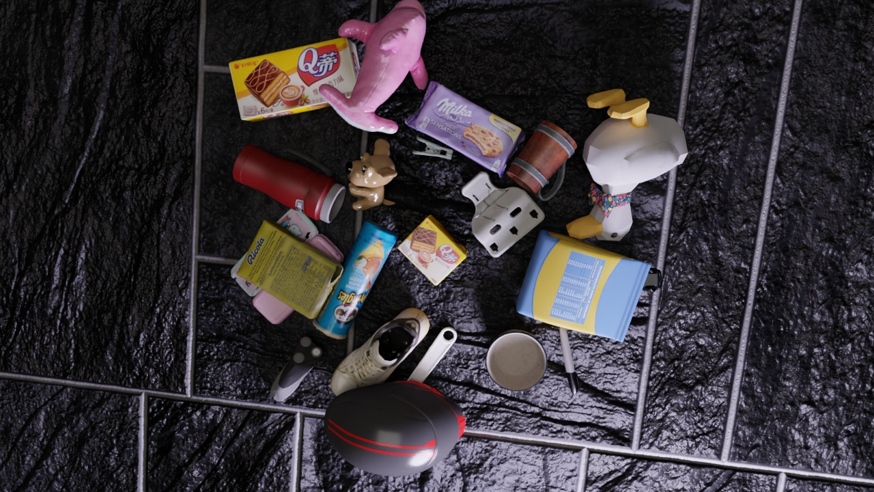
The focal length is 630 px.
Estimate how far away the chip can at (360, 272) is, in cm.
120.0
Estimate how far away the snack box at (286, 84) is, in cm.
116.8
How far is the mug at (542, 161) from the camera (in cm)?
113.7
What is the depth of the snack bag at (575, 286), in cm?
114.4
